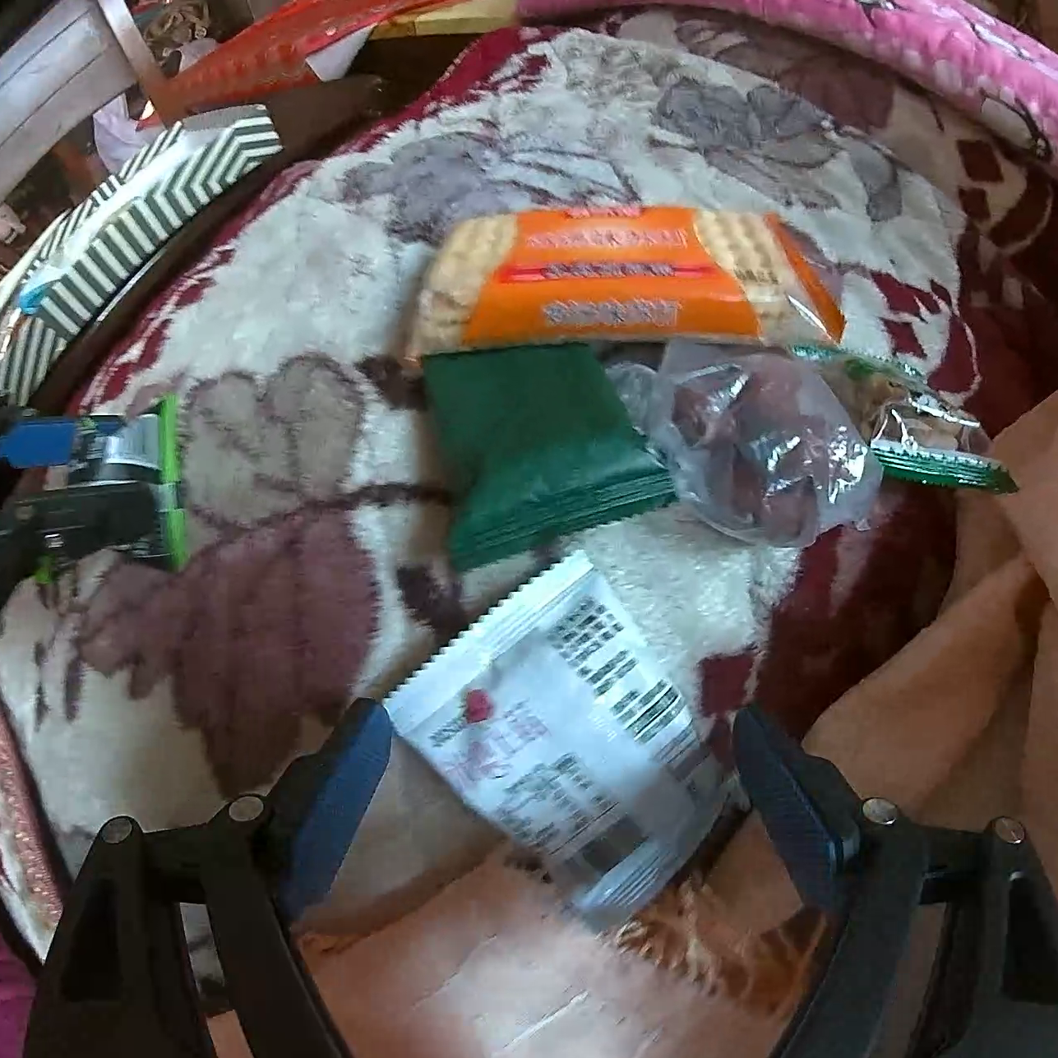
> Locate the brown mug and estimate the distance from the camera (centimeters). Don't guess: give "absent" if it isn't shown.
absent
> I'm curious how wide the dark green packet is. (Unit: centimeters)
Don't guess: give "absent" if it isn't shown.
I'd estimate 4.8 centimetres.
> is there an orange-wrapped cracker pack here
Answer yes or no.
yes
